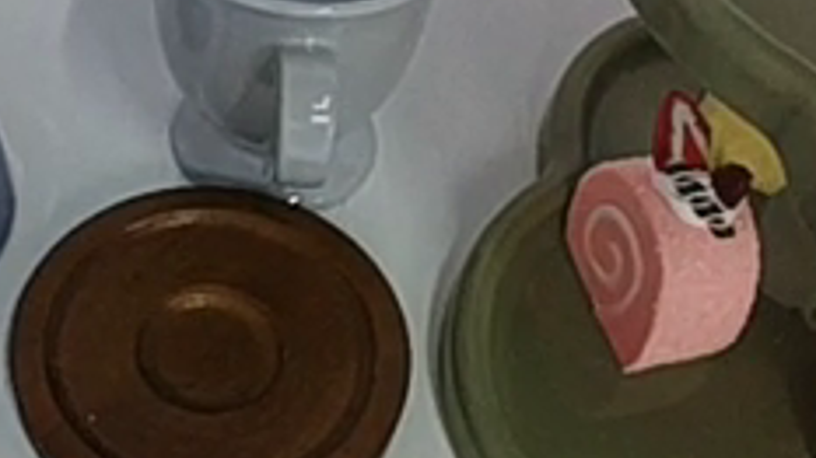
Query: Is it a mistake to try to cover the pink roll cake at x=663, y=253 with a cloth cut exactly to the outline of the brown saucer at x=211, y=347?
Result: no
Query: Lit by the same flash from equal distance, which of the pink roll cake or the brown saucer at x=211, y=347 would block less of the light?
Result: the pink roll cake
